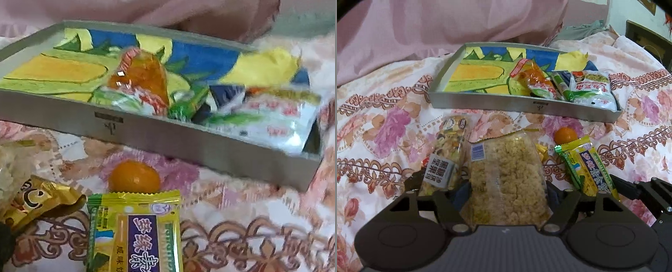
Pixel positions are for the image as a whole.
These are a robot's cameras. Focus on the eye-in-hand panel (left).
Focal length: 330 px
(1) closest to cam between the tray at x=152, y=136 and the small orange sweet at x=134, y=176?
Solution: The small orange sweet is nearer the lens.
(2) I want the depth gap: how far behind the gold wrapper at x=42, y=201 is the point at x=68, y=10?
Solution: It's 40.4 centimetres farther away.
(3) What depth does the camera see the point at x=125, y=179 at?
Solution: The point at x=125, y=179 sits about 20.6 centimetres away.
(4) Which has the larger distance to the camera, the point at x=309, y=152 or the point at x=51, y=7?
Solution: The point at x=51, y=7 lies farther out.
